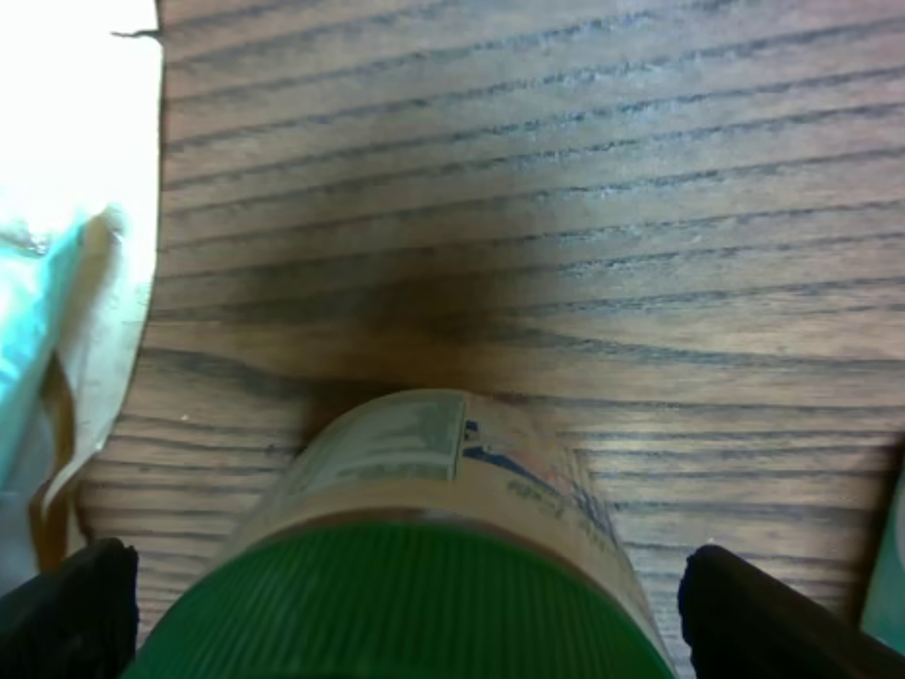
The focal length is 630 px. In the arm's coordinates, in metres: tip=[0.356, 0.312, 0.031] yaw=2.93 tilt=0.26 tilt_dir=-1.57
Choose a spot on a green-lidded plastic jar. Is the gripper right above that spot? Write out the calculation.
Green-lidded plastic jar: pixel (424, 573)
Where the gripper would land: (435, 482)
Gap right in the picture ~ 0.002 m
Gap up in the picture ~ 0.020 m (as if seen from straight overhead; perspective puts the point's pixel below the landing spot)
Picture right, in the arm's axes = (cos(yaw), sin(yaw)) = (cos(2.93), sin(2.93)) = (-0.978, 0.210)
Picture up, in the arm's axes = (-sin(yaw), cos(yaw)) = (-0.210, -0.978)
Move = gap right * picture right + gap up * picture up = 0.002 * (-0.978, 0.210) + 0.020 * (-0.210, -0.978) = (-0.006, -0.019) m
New position = tip + move = (0.356, 0.312) + (-0.006, -0.019) = (0.350, 0.293) m
Length of the move = sqrt((-0.006)**2 + (-0.019)**2) = 0.01992 m
Lined up (within 0.02 m)? 0.01992 < 0.02, so yes
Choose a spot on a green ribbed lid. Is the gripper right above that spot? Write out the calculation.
Green ribbed lid: pixel (395, 608)
Where the gripper would land: (435, 482)
Gap right in the picture ~ 0.000 m
Gap up in the picture ~ 0.020 m (as if seen from straight overhead; perspective puts the point's pixel below the landing spot)
Picture right, in the arm's axes = (cos(yaw), sin(yaw)) = (cos(2.93), sin(2.93)) = (-0.978, 0.210)
Picture up, in the arm's axes = (-sin(yaw), cos(yaw)) = (-0.210, -0.978)
Move = gap right * picture right + gap up * picture up = 0.000 * (-0.978, 0.210) + 0.020 * (-0.210, -0.978) = (-0.004, -0.020) m
New position = tip + move = (0.356, 0.312) + (-0.004, -0.020) = (0.352, 0.292) m
Length of the move = sqrt((-0.004)**2 + (-0.020)**2) = 0.02040 m
Lined up (within 0.02 m)? 0.02040 >= 0.02, so no
